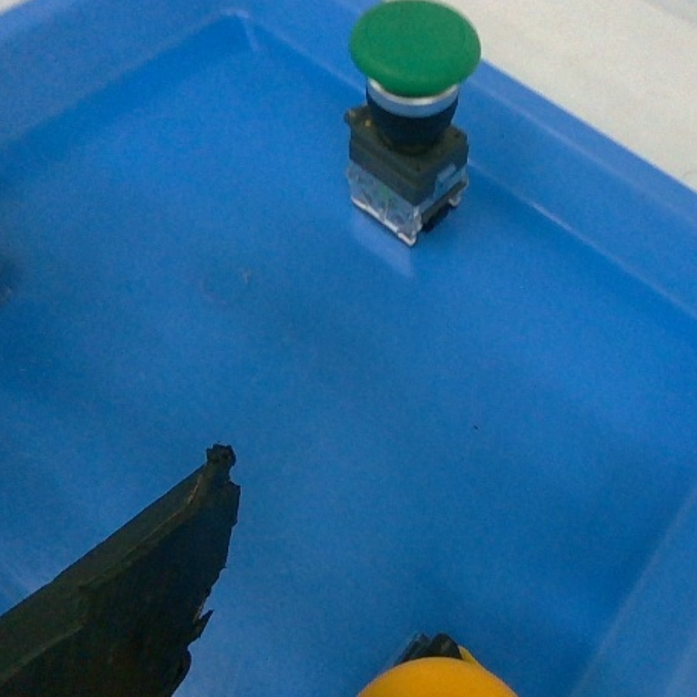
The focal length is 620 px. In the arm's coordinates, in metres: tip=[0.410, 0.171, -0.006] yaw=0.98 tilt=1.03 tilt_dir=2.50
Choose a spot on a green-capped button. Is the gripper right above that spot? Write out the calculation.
Green-capped button: pixel (417, 42)
Going straight down, the gripper lands at: (439, 570)
Gap right in the picture ≈ -0.015 m
Gap up in the picture ≈ 0.128 m
Picture right, in the arm's axes = (cos(yaw), sin(yaw)) = (cos(0.98), sin(0.98)) = (0.557, 0.830)
Picture up, in the arm's axes = (-sin(yaw), cos(yaw)) = (-0.830, 0.557)
Move = gap right × picture right + gap up × picture up = -0.015 × (0.557, 0.830) + 0.128 × (-0.830, 0.557) = (-0.115, 0.059) m
Target = tip + move = (0.410, 0.171) + (-0.115, 0.059) = (0.295, 0.230) m
Distance to move = √((-0.115)² + 0.059²) = 0.129 m
Lined up (within 0.02 m)? 0.129 ≥ 0.02, so no
